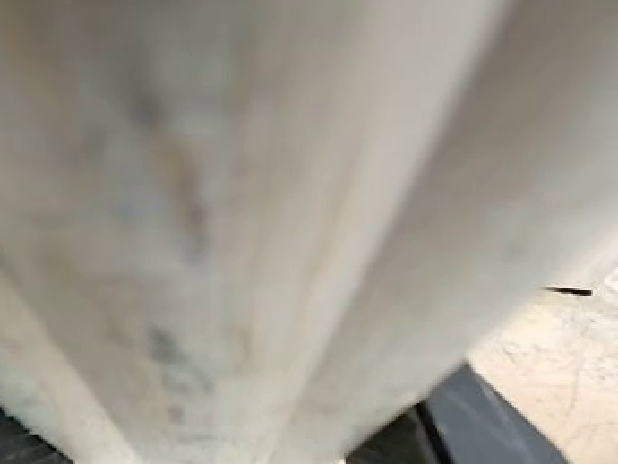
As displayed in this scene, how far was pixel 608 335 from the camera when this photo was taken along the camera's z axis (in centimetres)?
22.3

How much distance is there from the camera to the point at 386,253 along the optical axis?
45 millimetres

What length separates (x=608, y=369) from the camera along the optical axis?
0.696 ft

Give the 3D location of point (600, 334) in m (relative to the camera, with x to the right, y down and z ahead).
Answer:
(0.106, 0.038, 0.222)

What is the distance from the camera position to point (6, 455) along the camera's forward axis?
0.191 feet

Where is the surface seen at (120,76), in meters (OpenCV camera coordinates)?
(-0.011, -0.009, 0.030)

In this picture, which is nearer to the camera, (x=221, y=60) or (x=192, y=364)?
(x=221, y=60)

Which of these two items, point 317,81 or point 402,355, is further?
point 402,355

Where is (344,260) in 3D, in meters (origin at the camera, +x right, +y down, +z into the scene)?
(0.003, 0.002, 0.044)

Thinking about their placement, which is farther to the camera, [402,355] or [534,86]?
[402,355]

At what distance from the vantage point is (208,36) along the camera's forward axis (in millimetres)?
30

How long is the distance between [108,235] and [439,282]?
0.092 feet

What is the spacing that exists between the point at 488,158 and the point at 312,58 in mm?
14

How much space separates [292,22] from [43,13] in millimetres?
13

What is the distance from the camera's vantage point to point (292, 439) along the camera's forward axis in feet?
0.227

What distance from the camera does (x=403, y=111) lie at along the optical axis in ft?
0.117

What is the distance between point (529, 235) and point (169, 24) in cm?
3.2

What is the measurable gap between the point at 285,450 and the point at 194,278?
39 mm

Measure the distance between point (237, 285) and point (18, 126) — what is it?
0.067 feet

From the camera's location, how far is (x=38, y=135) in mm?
32

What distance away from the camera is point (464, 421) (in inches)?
2.54
